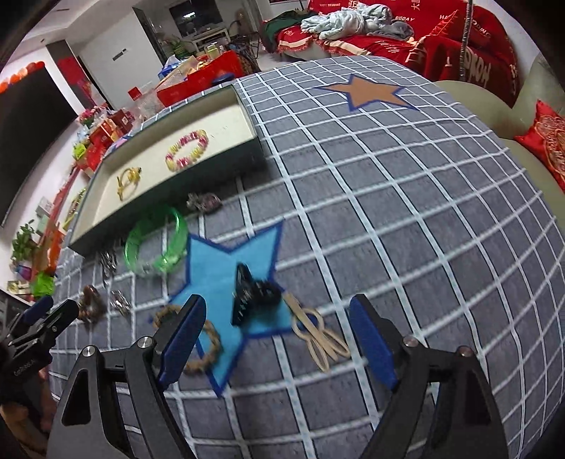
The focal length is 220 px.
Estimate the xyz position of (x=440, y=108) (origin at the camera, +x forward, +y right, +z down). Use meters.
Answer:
(0.204, 0.241, -0.195)

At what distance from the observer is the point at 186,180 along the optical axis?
188 millimetres

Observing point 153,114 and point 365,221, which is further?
point 153,114

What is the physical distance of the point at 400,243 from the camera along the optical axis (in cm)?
13.7

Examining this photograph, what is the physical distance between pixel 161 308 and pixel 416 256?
0.657 feet

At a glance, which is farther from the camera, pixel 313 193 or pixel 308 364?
pixel 313 193

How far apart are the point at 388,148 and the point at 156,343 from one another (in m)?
0.24

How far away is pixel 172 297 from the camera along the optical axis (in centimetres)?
15.9

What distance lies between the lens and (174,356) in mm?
70

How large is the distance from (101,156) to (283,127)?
2435 mm

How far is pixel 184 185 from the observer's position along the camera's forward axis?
0.19 meters

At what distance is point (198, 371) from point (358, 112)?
1.024 feet

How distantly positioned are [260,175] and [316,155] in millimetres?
58

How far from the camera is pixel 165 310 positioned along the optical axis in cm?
14.8

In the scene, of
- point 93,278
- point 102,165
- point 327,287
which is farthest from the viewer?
point 102,165

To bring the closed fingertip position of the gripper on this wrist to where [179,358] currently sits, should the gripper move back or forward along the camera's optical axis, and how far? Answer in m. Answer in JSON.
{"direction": "back", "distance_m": 0.056}

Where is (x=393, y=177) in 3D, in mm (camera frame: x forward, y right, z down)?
(165, 102, -56)

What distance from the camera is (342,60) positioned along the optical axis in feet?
1.12

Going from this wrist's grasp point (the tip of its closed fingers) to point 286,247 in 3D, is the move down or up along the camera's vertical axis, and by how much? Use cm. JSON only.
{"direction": "up", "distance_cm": 3.2}

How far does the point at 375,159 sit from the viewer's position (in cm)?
17.9

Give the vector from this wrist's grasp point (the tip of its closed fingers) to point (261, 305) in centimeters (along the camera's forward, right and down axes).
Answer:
(0.6, -1.1, 0.5)

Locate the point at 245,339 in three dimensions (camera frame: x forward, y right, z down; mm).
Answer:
(131, -21, 64)

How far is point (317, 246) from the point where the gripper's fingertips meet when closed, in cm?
4.8

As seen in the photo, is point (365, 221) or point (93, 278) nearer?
point (365, 221)

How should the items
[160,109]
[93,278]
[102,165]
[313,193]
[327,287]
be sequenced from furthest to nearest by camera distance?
[160,109], [102,165], [93,278], [313,193], [327,287]

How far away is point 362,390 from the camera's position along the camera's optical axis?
99 millimetres

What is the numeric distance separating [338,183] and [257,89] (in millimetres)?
285
